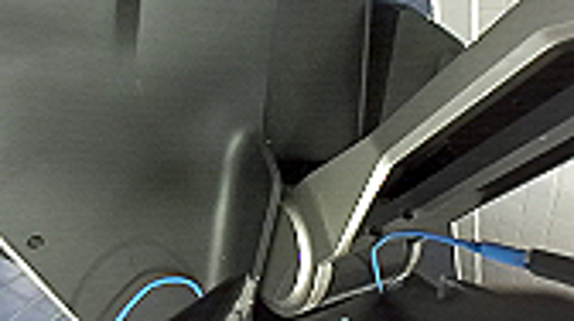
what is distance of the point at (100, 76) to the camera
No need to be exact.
Along the camera's viewing axis, the point at (100, 76) is 22 cm out.
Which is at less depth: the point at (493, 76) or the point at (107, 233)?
In this photo, of the point at (493, 76) and the point at (107, 233), the one closer to the camera is the point at (493, 76).
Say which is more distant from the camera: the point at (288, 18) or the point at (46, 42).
For the point at (288, 18) versus the point at (46, 42), the deeper object is the point at (288, 18).
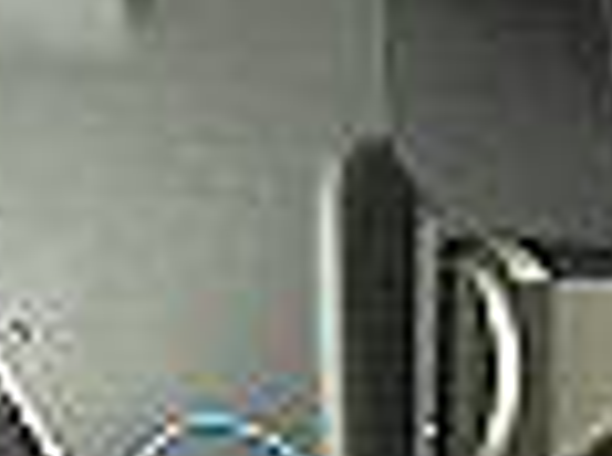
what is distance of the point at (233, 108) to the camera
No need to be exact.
Along the camera's viewing axis, the point at (233, 108) is 45 cm out.
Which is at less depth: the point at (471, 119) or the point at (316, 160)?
In this photo, of the point at (471, 119) and the point at (316, 160), the one closer to the camera is the point at (316, 160).
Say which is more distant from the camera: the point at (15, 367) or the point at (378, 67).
For the point at (15, 367) versus the point at (378, 67), the deeper object is the point at (378, 67).
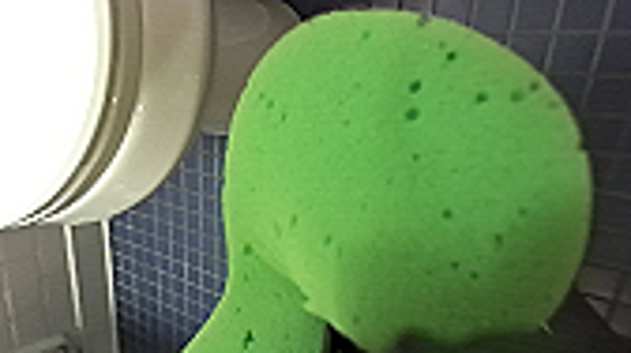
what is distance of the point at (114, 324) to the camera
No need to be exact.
Along the camera's viewing axis, the point at (114, 324) is 106 cm out.
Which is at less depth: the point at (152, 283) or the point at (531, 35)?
In this photo, of the point at (152, 283) and the point at (531, 35), the one closer to the camera is the point at (531, 35).
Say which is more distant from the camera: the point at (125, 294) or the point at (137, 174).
For the point at (125, 294) versus the point at (137, 174), the deeper object is the point at (125, 294).
